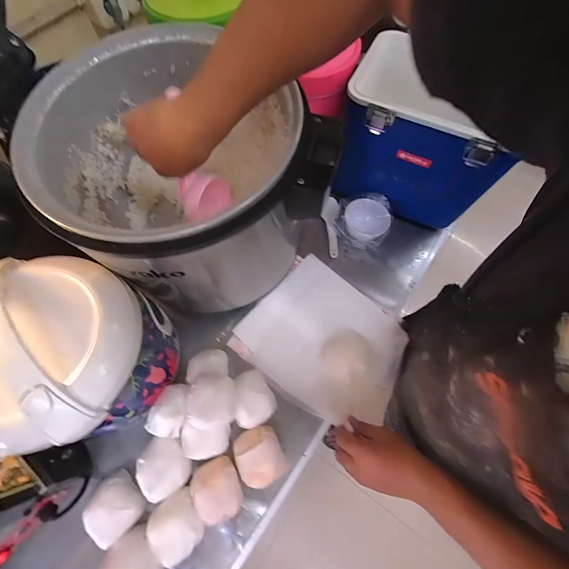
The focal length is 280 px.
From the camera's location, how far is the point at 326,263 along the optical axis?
62.9cm

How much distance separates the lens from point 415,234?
2.213 ft

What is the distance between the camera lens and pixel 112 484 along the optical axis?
439mm

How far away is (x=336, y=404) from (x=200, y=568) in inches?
13.15

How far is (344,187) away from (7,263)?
2.003ft

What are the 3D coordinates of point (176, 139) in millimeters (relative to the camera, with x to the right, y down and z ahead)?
(-121, -163, 309)

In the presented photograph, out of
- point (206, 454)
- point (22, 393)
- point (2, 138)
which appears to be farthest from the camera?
point (206, 454)

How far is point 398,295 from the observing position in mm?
603

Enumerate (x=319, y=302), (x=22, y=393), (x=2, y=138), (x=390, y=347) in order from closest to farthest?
(x=22, y=393) < (x=2, y=138) < (x=390, y=347) < (x=319, y=302)

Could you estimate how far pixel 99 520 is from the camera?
411mm

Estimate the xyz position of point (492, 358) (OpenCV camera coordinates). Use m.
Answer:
(0.196, 0.070, 0.260)

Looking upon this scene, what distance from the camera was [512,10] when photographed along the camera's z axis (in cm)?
21.5

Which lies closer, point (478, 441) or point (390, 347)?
point (478, 441)

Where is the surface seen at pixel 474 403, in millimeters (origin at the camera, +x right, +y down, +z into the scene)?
(201, 126, 290)

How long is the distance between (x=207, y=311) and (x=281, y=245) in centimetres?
21.2

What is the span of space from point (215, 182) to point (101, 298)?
234 mm

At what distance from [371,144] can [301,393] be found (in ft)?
1.594

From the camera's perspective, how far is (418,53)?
0.812ft

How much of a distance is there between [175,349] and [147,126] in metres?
0.363

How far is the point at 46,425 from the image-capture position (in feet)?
1.027

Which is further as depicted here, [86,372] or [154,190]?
[154,190]

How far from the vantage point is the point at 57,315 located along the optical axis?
35.1 cm
